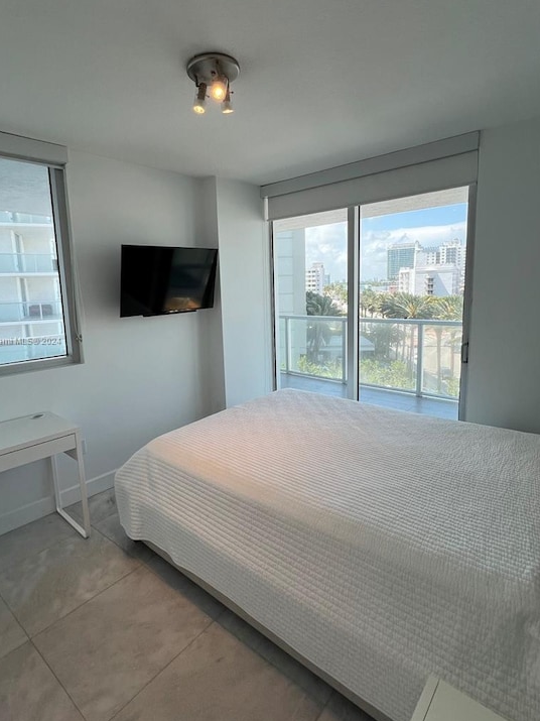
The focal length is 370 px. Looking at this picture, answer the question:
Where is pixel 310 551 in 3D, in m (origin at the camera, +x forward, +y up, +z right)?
(1.42, -0.70, 0.15)

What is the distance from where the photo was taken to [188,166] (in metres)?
2.89

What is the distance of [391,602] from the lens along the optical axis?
1.25 metres

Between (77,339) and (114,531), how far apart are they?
4.39 feet

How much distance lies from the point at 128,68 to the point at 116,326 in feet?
5.78

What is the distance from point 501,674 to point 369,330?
304cm

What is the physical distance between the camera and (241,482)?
1693mm

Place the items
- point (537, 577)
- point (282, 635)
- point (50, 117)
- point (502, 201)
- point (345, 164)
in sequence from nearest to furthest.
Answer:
1. point (537, 577)
2. point (282, 635)
3. point (50, 117)
4. point (502, 201)
5. point (345, 164)

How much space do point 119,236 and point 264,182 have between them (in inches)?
59.2

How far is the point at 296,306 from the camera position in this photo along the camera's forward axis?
4.14 meters

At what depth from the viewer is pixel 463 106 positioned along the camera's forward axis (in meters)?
2.04

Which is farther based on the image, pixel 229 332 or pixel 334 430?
pixel 229 332

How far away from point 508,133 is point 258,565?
9.34ft

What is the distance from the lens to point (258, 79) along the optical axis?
64.7 inches

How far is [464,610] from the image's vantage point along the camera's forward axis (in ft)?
3.77

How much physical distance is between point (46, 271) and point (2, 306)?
369 mm

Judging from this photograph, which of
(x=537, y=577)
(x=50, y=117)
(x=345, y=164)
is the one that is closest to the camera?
(x=537, y=577)

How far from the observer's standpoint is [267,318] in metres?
3.89

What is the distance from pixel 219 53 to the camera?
4.71 feet

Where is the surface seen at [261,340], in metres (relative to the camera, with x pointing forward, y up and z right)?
(3.85, 0.22, -0.10)

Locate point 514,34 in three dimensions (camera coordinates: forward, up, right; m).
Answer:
(1.41, 1.26, 0.94)

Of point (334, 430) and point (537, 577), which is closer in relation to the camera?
point (537, 577)

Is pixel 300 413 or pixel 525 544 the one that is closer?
pixel 525 544
